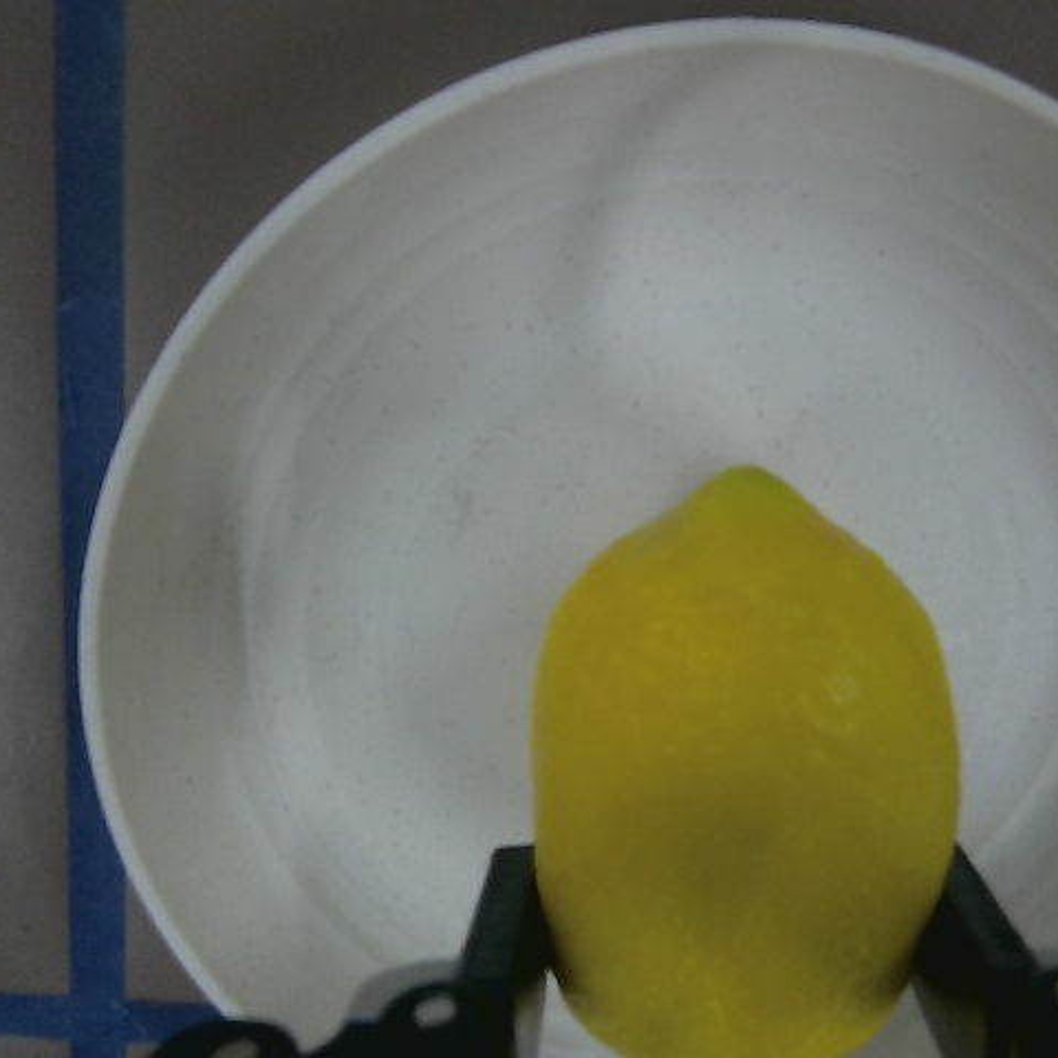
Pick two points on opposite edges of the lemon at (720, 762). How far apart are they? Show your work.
Actual span ≈ 5.6 cm
Endpoints: (534, 762), (957, 762)
Span in the image = 957 - 534 = 423 px
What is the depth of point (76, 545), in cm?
17.1
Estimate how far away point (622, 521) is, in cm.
17.7
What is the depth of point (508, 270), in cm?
16.1
